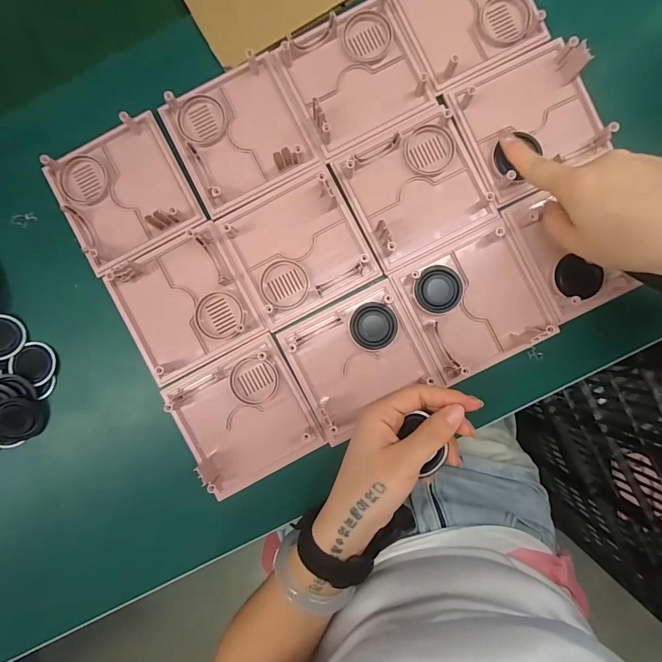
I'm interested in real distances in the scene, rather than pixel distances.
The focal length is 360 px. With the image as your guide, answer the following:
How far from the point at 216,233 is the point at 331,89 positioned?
0.157 metres

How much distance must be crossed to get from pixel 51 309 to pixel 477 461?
0.470 meters

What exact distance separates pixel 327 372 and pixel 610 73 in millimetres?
505

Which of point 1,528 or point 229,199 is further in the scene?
point 1,528

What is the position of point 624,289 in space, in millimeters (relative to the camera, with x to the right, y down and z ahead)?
(237, -34, 287)

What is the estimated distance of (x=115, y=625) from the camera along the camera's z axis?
4.207 ft

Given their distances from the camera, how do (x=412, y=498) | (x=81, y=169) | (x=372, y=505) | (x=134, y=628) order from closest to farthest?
(x=372, y=505), (x=81, y=169), (x=412, y=498), (x=134, y=628)

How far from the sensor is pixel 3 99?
0.843 m

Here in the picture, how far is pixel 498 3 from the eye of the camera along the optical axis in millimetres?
296

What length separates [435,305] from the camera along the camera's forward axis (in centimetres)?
30.0

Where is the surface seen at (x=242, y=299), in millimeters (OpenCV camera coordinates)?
(-76, -27, 305)

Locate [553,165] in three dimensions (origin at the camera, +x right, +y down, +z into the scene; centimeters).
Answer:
(15.7, -11.7, 25.2)

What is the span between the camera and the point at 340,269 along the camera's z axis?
301 mm

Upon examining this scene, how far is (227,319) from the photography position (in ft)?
1.010

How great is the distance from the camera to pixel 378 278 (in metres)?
0.305

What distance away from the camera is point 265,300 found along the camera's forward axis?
30.3 cm

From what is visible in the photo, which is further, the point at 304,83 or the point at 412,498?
the point at 412,498

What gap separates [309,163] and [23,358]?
304mm

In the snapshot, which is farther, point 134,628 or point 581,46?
point 134,628

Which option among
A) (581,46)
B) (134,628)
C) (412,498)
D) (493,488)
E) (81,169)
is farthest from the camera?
(134,628)

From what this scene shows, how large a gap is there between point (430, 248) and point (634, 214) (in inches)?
5.23

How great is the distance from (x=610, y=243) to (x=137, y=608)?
183.1 cm

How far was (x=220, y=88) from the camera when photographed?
30.5 cm
